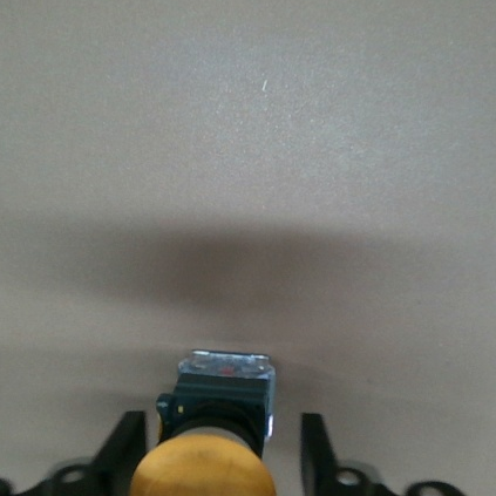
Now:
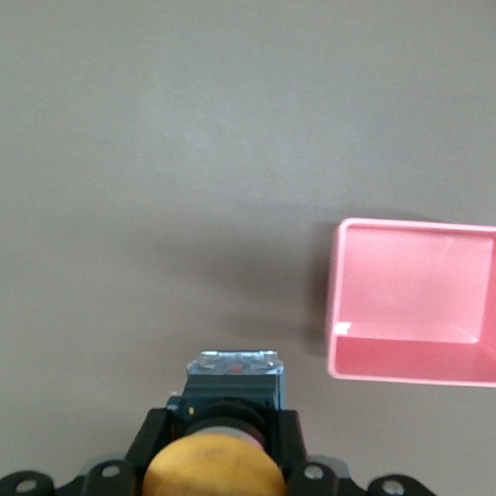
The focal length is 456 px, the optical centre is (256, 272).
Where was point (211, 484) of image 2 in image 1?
moved
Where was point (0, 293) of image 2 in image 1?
[322, 296]
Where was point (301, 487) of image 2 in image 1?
on the gripper
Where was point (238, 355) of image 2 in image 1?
moved
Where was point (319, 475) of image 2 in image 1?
on the gripper
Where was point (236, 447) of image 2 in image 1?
moved
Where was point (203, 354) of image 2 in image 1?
moved
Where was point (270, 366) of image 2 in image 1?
moved
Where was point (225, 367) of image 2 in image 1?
moved
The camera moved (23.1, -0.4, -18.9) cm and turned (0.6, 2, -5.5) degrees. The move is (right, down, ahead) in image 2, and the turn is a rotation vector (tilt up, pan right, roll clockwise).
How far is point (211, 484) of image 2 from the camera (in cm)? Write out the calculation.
Same point in image 1: it moved, so can't triangulate
Depth ≈ 11.5 cm
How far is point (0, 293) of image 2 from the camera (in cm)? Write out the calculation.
Same point in image 1: (322, 296)
Lens distortion: small
Without the rotation = (322, 296) rotated by (-0.6, -2, 5.5) degrees = (303, 306)
Parallax in x = 303 - 0 = 303 px
Pixels from centre = 303 - 256 = 47 px
Depth = (focal length × move right - pixels from centre × move ahead) / parallax = (456 × 23.1 - 47 × (-18.9)) / 303 = (10533.6 - (-888.3)) / 303 = 11421.9 / 303 = 37.7 cm
